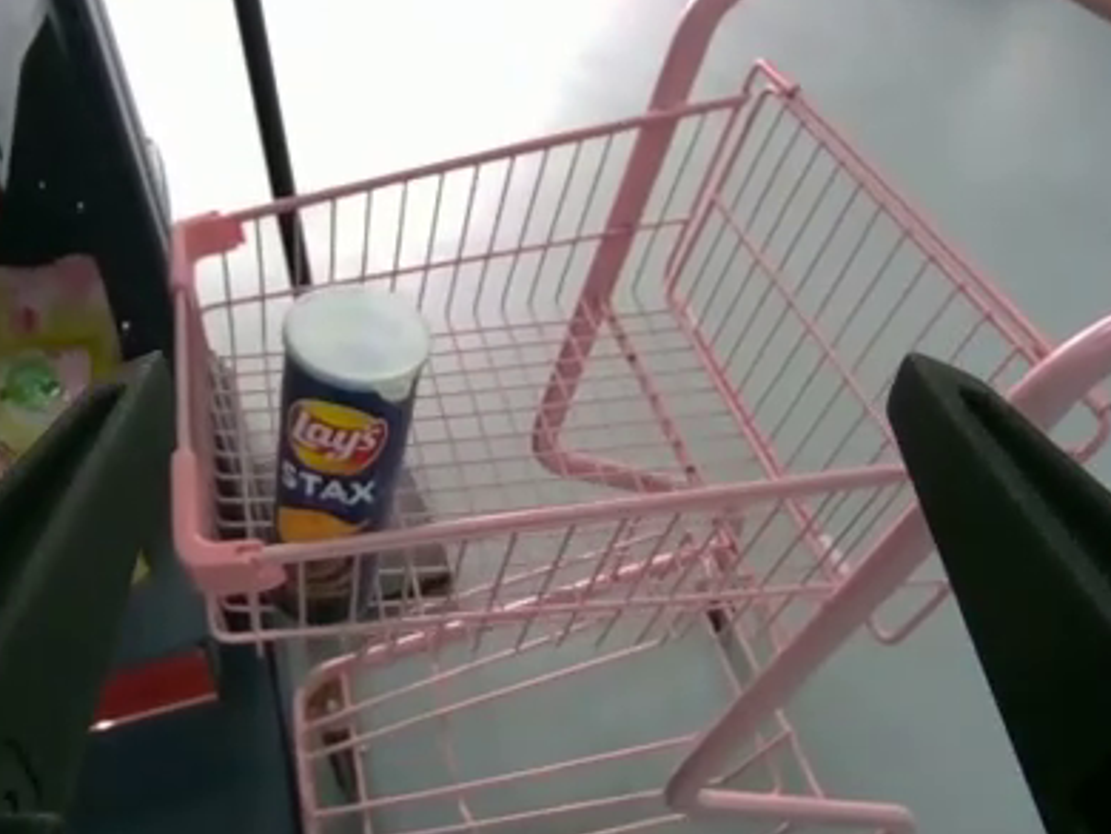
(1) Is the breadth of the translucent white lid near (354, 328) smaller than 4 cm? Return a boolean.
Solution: False
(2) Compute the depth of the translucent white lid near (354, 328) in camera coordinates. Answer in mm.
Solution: 430
